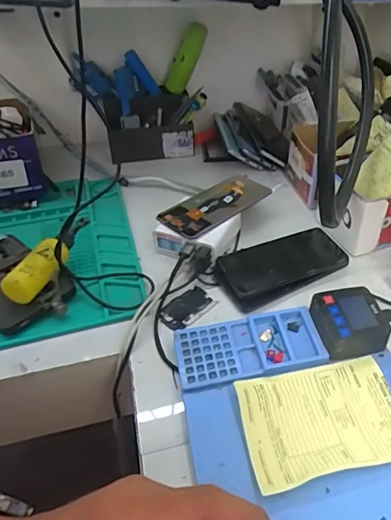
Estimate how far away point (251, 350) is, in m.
0.465
